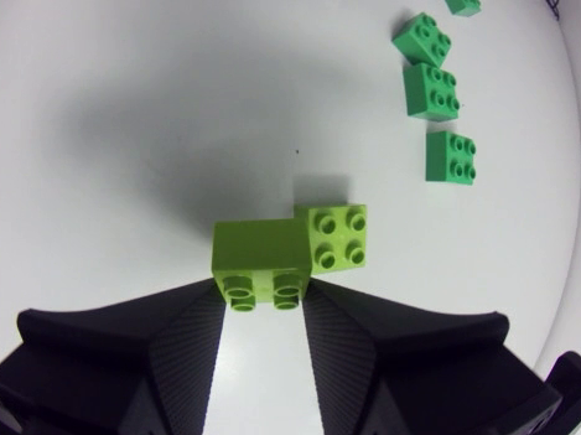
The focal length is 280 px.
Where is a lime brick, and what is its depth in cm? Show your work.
Location: (335, 223)
Opposite edges: (330, 206), (332, 271)
Apparent size = √((332 − 330)² + (271 − 206)²) = 65 px
Physical size ≈ 3.0 cm
Depth = focal length × physical size ÷ apparent size = 280 × 3.0 ÷ 65 = 12.9 cm
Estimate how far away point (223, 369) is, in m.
0.14
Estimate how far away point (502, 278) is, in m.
0.21
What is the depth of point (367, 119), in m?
0.15
